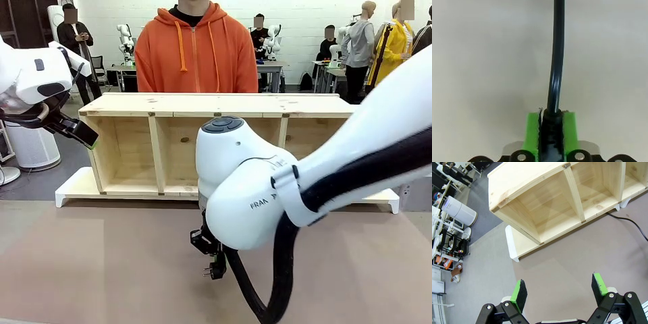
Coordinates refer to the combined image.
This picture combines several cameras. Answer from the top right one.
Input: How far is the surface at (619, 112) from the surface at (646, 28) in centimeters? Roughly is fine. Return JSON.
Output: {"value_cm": 8}
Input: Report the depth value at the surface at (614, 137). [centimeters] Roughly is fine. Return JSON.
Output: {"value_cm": 24}
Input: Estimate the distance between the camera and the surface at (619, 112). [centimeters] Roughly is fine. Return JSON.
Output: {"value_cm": 23}
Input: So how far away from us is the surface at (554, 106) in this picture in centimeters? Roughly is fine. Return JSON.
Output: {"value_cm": 14}
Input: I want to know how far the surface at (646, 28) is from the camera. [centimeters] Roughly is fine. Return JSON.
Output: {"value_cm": 20}
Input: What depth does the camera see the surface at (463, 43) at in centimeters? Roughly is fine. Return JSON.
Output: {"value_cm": 21}
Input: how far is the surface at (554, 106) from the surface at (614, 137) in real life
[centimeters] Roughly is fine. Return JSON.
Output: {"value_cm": 13}
